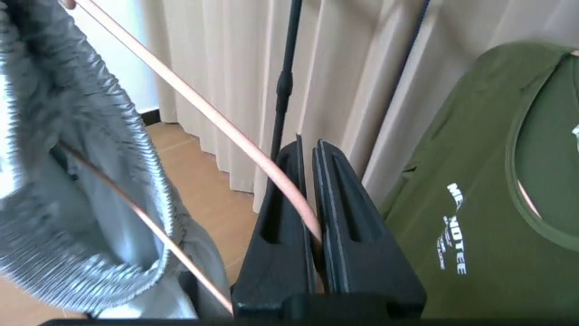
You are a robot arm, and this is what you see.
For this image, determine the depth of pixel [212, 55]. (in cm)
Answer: 106.1 cm
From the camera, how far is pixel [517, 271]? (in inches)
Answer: 9.8 in
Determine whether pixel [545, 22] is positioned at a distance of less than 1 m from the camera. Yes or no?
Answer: yes
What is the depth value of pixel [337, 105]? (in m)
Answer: 0.718 m
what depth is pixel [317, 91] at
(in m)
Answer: 0.758 m
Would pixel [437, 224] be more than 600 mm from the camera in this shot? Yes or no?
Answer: no
